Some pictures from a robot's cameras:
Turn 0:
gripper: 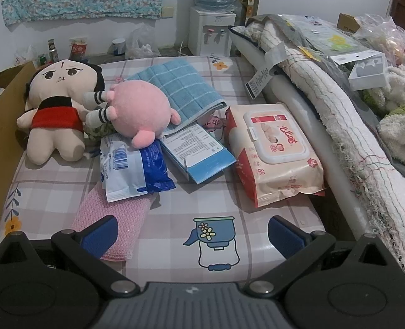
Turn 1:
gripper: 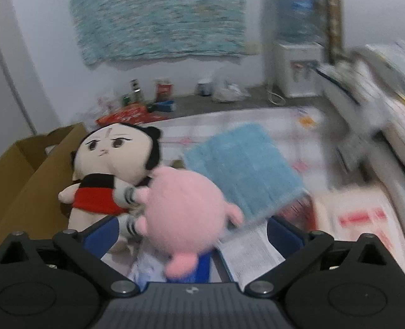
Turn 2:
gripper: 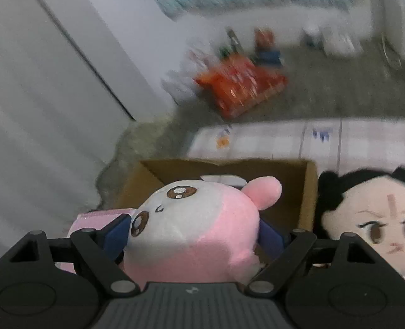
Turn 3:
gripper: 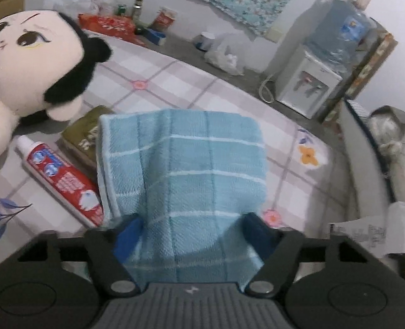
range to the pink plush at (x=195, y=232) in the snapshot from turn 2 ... 10.6 cm.
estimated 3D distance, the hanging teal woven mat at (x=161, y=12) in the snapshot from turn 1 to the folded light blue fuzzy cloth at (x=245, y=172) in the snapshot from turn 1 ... 151.2 cm.
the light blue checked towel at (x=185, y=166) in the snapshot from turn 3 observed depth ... 14.0 cm.
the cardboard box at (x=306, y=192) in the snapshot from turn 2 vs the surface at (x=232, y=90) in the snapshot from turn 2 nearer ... The cardboard box at (x=306, y=192) in the snapshot from turn 2.
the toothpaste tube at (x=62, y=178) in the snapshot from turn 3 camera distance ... 15.3 cm.
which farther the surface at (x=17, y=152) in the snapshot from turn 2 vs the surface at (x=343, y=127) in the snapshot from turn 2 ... The surface at (x=17, y=152) in the snapshot from turn 2.
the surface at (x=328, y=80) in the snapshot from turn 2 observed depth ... 110.4 cm.
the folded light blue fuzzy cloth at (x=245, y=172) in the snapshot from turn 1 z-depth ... 29.6 cm.
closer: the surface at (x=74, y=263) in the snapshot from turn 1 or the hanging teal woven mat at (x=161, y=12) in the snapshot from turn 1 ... The surface at (x=74, y=263) in the snapshot from turn 1.
